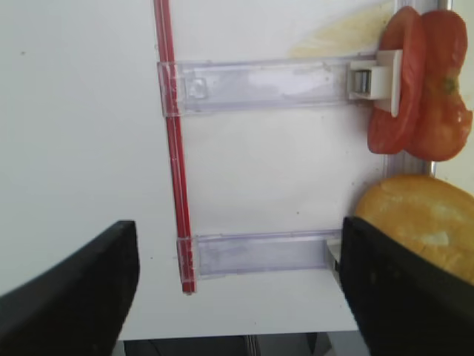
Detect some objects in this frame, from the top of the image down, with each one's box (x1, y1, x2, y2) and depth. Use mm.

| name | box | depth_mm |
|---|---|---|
| white plastic clip | [347, 50, 402, 117] | 220 |
| clear plastic strip | [158, 56, 375, 116] | 263 |
| brown toy bread | [355, 175, 474, 285] | 238 |
| clear plastic strip | [194, 231, 341, 277] | 302 |

